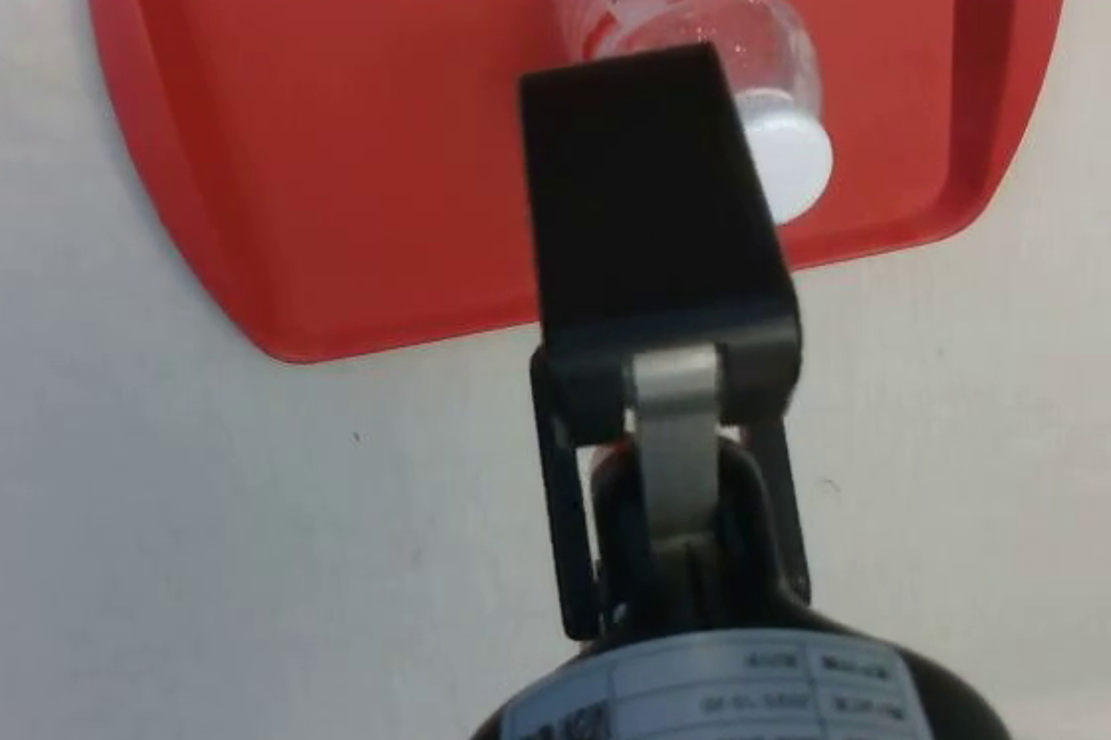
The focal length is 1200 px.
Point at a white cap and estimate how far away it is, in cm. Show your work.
Position in the image: (790, 145)
Endpoints: (773, 90), (809, 206)
Size in the image = sqrt((809 - 773)^2 + (206 - 90)^2) = 121 px
True size ≈ 3.3 cm
Distance from the camera = focal length * true size / size in the image = 1200 * 3.3 / 121 = 32.7 cm
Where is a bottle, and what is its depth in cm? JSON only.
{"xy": [616, 12], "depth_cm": 39.3}
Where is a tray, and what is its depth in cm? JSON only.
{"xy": [320, 122], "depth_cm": 52.9}
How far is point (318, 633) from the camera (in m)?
0.689
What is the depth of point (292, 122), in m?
0.528
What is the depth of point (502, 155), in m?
0.543
